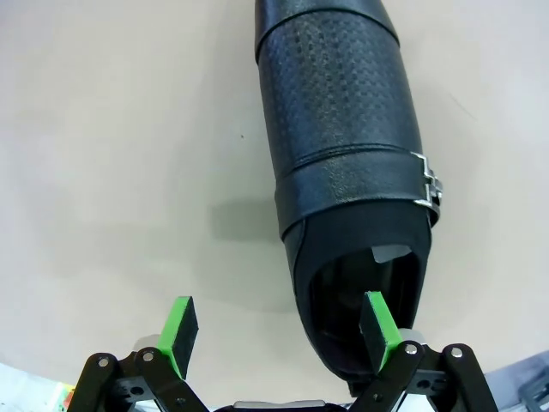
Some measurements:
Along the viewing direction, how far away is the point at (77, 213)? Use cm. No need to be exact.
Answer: 23 centimetres
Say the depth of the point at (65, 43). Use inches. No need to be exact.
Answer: 7 inches
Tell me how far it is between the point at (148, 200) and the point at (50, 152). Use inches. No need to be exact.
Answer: 4 inches
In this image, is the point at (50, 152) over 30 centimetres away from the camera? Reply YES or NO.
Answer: NO
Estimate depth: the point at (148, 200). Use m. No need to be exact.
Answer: 0.22 metres
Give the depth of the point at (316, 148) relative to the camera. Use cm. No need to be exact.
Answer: 12 centimetres
